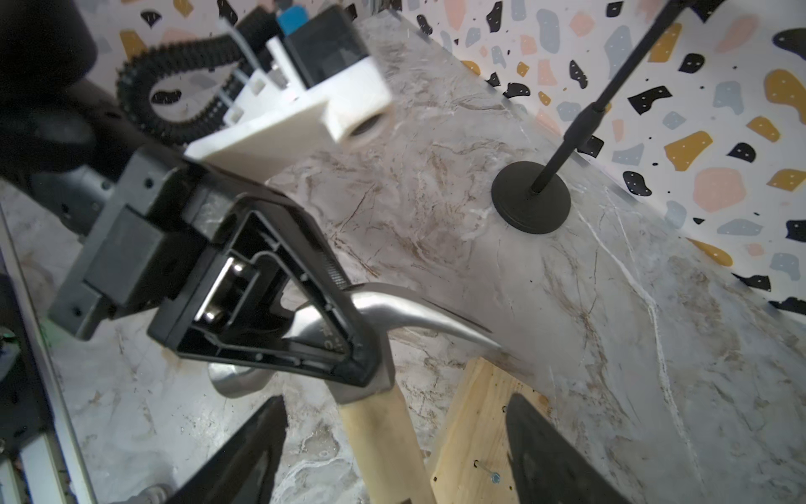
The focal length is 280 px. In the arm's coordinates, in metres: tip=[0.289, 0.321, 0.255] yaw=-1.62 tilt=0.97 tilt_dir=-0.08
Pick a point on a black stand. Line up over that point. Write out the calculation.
Black stand: pixel (530, 193)
Going straight down, the gripper lands at: (395, 413)
Error right in the image ≈ 0.201 m
Error up in the image ≈ 0.267 m
Image right, in the arm's axes = (cos(yaw), sin(yaw)) = (cos(-1.62), sin(-1.62)) = (-0.049, -0.999)
Image up, in the arm's axes = (-sin(yaw), cos(yaw)) = (0.999, -0.049)
Move = error right * image right + error up * image up = 0.201 * (-0.049, -0.999) + 0.267 * (0.999, -0.049) = (0.257, -0.214) m
Goal = tip + move = (0.289, 0.321) + (0.257, -0.214) = (0.546, 0.107) m
Length of the move = sqrt(0.257^2 + (-0.214)^2) = 0.334 m
Lined up before the move (within 0.02 m)? 0.334 >= 0.02, so no
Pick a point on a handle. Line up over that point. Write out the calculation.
Handle: pixel (376, 418)
Going straight down, the gripper lands at: (395, 413)
Error right in the image ≈ -0.008 m
Error up in the image ≈ -0.002 m
Image right, in the arm's axes = (cos(yaw), sin(yaw)) = (cos(-1.62), sin(-1.62)) = (-0.049, -0.999)
Image up, in the arm's axes = (-sin(yaw), cos(yaw)) = (0.999, -0.049)
Move = error right * image right + error up * image up = -0.008 * (-0.049, -0.999) + (-0.002) * (0.999, -0.049) = (-0.002, 0.008) m
Goal = tip + move = (0.289, 0.321) + (-0.002, 0.008) = (0.287, 0.329) m
Length of the move = sqrt((-0.002)^2 + 0.008^2) = 0.008 m
Lined up before the move (within 0.02 m)? 0.008 < 0.02, so yes
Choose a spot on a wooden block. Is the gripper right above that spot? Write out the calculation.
Wooden block: pixel (471, 438)
Going straight down, the gripper lands at: (395, 413)
Error right in the image ≈ 0.079 m
Error up in the image ≈ -0.017 m
Image right, in the arm's axes = (cos(yaw), sin(yaw)) = (cos(-1.62), sin(-1.62)) = (-0.049, -0.999)
Image up, in the arm's axes = (-sin(yaw), cos(yaw)) = (0.999, -0.049)
Move = error right * image right + error up * image up = 0.079 * (-0.049, -0.999) + (-0.017) * (0.999, -0.049) = (-0.021, -0.078) m
Goal = tip + move = (0.289, 0.321) + (-0.021, -0.078) = (0.268, 0.243) m
Length of the move = sqrt((-0.021)^2 + (-0.078)^2) = 0.081 m
Lined up (within 0.02 m)? 0.081 >= 0.02, so no
